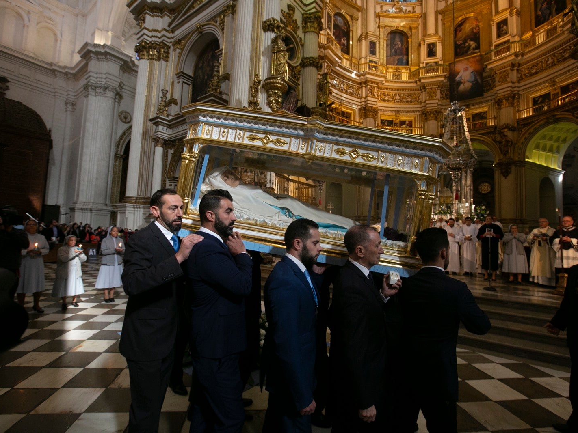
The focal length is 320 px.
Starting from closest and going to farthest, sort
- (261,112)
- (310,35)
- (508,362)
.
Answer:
(261,112)
(508,362)
(310,35)

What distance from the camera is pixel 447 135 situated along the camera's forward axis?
12010 millimetres

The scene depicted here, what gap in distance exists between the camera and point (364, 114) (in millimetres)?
17601

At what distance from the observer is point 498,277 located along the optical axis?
27.5ft

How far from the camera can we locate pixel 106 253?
5963mm

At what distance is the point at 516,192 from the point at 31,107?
2427 cm

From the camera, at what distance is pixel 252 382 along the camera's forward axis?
2.70m

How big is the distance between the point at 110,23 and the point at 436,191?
20.2 meters

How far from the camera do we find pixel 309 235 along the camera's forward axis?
1.78m

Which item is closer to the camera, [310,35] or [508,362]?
[508,362]

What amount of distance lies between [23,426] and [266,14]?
9.12m

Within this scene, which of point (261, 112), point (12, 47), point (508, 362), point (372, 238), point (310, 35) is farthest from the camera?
point (12, 47)

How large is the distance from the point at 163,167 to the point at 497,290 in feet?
34.9

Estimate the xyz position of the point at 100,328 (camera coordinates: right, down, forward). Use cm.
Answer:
(-256, 152, 432)

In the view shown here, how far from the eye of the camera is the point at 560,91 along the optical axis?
13074 mm

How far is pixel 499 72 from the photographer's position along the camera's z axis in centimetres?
1542

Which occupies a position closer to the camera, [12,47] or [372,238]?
[372,238]

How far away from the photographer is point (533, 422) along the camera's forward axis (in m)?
2.40

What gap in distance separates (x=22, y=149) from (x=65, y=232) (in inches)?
266

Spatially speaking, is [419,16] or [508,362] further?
[419,16]

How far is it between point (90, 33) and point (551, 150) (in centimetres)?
2452

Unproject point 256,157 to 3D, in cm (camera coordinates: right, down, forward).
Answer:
(-31, -56, 303)

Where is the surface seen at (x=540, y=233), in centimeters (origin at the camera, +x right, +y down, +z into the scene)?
(546, 36, 690)
